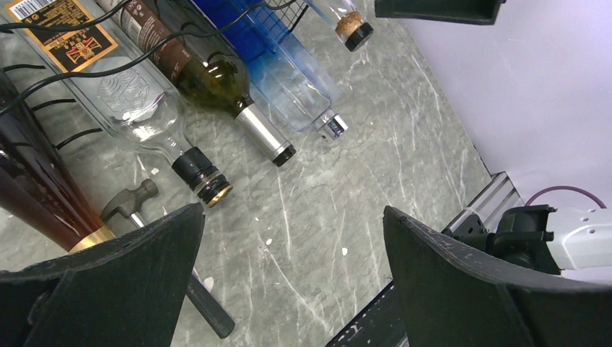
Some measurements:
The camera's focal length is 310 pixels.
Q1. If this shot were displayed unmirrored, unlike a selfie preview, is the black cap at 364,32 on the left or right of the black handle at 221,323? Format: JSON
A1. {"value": "right"}

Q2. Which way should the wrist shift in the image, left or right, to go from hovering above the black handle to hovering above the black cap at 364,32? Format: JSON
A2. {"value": "right"}

